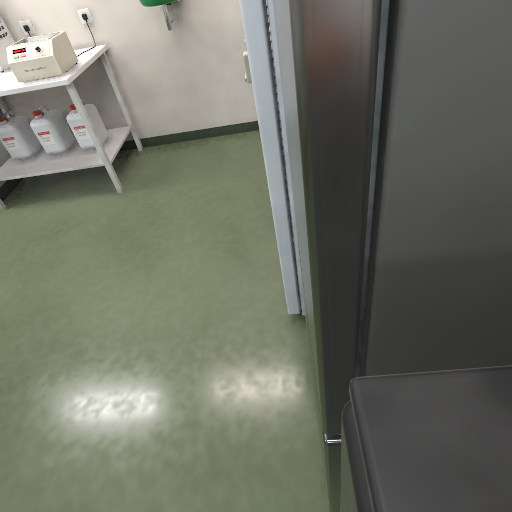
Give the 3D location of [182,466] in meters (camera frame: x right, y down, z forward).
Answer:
(-0.249, 0.712, 1.225)

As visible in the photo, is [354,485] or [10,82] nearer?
[354,485]

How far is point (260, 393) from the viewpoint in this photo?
4.489ft

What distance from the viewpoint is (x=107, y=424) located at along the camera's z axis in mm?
1374

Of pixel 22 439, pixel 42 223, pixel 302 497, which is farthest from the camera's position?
pixel 42 223

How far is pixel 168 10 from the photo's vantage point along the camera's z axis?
2456 mm

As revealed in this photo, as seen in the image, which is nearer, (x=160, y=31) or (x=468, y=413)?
(x=468, y=413)

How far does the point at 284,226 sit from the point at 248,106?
79.25 inches

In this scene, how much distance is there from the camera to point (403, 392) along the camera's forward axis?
14.6 centimetres

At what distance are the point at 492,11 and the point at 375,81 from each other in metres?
0.067

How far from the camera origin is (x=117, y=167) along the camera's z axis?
2.938 m

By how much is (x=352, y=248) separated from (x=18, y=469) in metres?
1.566

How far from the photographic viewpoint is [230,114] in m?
2.943

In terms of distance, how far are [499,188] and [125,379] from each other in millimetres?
1533

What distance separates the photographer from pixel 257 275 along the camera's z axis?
5.959ft

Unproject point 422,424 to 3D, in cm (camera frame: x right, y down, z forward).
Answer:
(6.3, 6.3, 13.7)

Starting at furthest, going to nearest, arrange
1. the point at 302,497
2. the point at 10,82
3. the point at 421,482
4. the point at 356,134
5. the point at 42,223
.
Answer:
the point at 42,223
the point at 10,82
the point at 302,497
the point at 356,134
the point at 421,482

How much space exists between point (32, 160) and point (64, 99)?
0.553m

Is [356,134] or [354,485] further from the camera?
[356,134]

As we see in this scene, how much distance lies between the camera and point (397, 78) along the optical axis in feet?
0.738

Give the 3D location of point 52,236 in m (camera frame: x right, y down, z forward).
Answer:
(-1.325, -0.127, 2.359)

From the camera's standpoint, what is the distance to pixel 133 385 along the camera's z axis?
1477 millimetres

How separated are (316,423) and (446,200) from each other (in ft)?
3.796
